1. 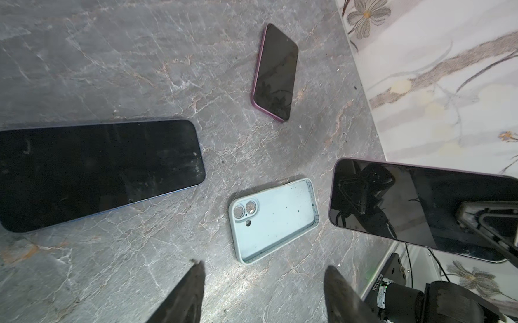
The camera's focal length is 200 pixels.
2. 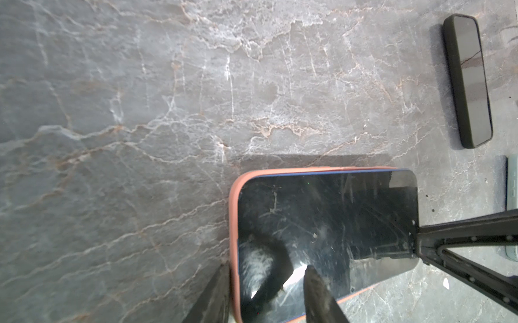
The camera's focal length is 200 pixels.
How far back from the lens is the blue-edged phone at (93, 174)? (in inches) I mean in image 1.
6.6 in

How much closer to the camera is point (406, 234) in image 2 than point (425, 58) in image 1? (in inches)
12.5 in

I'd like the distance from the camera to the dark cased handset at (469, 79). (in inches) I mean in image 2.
8.9 in

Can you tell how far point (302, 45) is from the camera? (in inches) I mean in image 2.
5.2 in

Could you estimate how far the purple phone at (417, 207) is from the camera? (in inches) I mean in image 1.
6.9 in

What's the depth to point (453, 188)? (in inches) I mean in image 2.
8.4 in

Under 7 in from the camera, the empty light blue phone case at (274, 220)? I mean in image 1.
No

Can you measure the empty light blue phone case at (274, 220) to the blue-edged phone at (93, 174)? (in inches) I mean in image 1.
7.9 in

